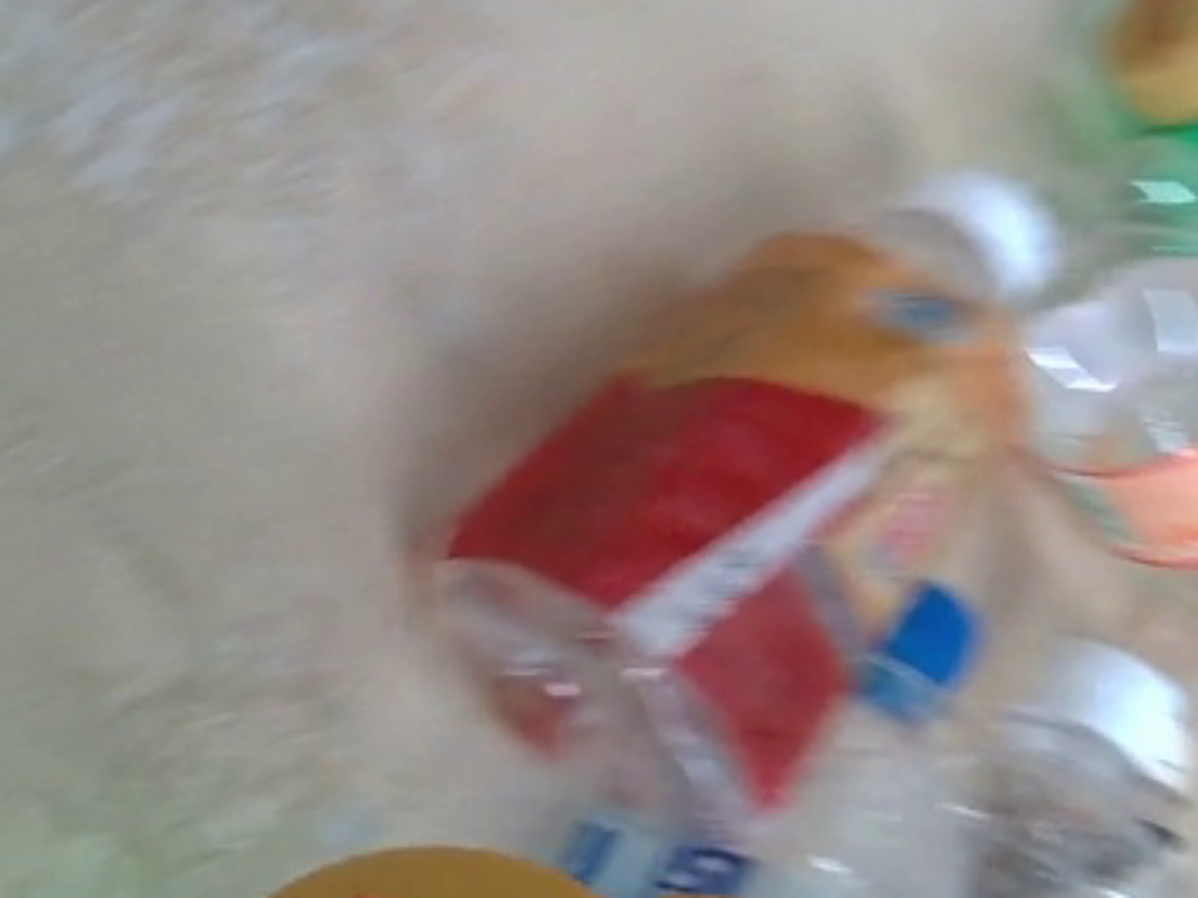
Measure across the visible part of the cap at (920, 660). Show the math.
True size ~ 2.6 cm
Endpoints: (885, 711), (963, 601)
Apparent size = sqrt((963 - 885)**2 + (711 - 601)**2) = 135 px
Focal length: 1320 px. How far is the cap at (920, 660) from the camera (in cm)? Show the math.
Depth = focal length * true size / apparent size = 1320 * 2.6 / 135 = 25.4 cm
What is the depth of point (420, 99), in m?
0.214
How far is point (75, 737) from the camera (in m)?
0.191
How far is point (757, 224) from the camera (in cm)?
26.1
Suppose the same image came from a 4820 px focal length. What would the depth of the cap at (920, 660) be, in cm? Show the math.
Depth = focal length * true size / apparent size = 4820 * 2.6 / 135 = 92.8 cm
